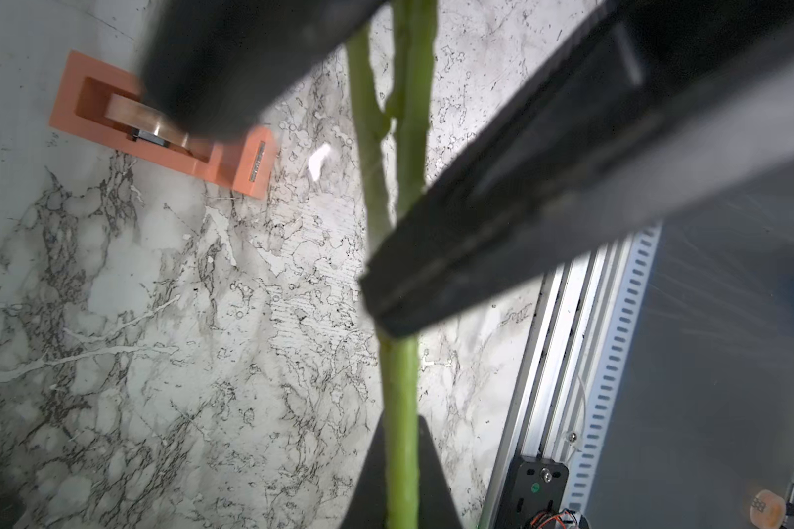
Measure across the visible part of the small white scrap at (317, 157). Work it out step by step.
Real size: about 3.1 cm
Edges: (309, 177), (325, 142)
Apparent size = sqrt((325 - 309)^2 + (177 - 142)^2) = 38 px
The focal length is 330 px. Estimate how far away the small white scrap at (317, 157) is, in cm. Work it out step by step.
Distance = focal length * real size / apparent size = 330 * 3.1 / 38 = 26.9 cm
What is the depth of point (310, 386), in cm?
29.1
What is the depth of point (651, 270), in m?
0.39
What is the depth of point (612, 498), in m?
0.40
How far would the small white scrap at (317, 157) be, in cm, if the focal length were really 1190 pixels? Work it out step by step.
Distance = focal length * real size / apparent size = 1190 * 3.1 / 38 = 97.1 cm
